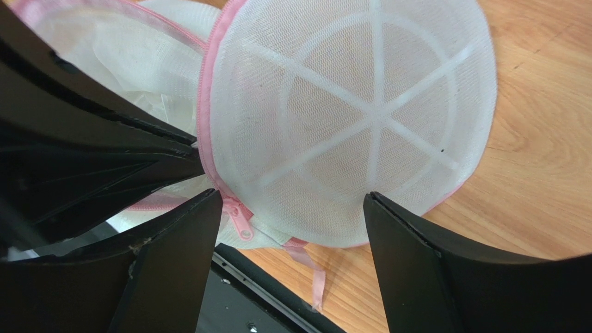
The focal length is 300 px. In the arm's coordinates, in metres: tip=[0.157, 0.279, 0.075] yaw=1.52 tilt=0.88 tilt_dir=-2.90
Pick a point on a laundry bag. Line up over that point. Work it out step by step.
Laundry bag: pixel (329, 93)
Going straight down, the gripper lands at: (294, 198)
Gap right in the image ~ 0.020 m
Gap up in the image ~ 0.051 m
Image right, in the arm's axes = (cos(yaw), sin(yaw)) = (cos(1.52), sin(1.52)) = (0.051, 0.999)
Image up, in the arm's axes = (-sin(yaw), cos(yaw)) = (-0.999, 0.051)
Move = gap right * image right + gap up * image up = 0.020 * (0.051, 0.999) + 0.051 * (-0.999, 0.051) = (-0.050, 0.023) m
New position = tip + move = (0.157, 0.279) + (-0.050, 0.023) = (0.107, 0.302) m
Length of the move = sqrt((-0.050)**2 + 0.023**2) = 0.055 m
Lined up to begin with (within 0.02 m)? 0.055 >= 0.02, so no
